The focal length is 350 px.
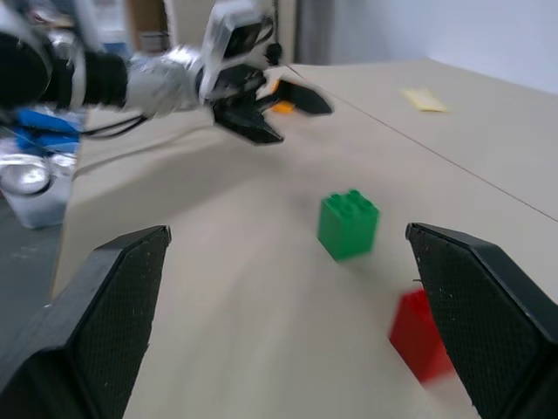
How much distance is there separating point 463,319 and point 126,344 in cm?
7.2

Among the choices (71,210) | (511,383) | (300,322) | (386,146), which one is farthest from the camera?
(386,146)

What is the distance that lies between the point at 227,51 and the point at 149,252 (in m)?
0.263

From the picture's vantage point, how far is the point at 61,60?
0.912 feet

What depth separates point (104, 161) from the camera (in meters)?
0.362

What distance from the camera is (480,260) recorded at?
0.230 feet

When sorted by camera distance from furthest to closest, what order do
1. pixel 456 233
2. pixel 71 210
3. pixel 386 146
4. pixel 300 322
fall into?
1. pixel 386 146
2. pixel 71 210
3. pixel 300 322
4. pixel 456 233

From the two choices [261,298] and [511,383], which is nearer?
[511,383]

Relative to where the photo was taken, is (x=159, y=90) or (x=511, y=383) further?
(x=159, y=90)

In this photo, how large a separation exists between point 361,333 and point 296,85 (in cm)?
25.6

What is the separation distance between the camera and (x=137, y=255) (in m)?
0.078

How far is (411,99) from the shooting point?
1.900ft

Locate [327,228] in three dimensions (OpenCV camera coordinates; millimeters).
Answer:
(39, 14, 252)

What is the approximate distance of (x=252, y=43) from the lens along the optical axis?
1.020ft

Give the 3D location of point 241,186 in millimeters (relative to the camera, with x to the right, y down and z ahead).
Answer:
(-31, -21, 330)

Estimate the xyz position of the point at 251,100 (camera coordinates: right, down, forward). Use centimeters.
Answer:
(-2.4, -11.2, 35.8)

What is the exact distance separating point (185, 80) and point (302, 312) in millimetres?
263

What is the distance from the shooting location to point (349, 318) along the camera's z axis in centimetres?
21.3

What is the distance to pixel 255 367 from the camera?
184mm

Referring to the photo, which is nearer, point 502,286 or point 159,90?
point 502,286

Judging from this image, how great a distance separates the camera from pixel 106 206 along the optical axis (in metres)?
0.299

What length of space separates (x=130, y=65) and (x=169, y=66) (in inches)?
1.48

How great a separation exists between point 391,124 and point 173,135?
0.295 metres
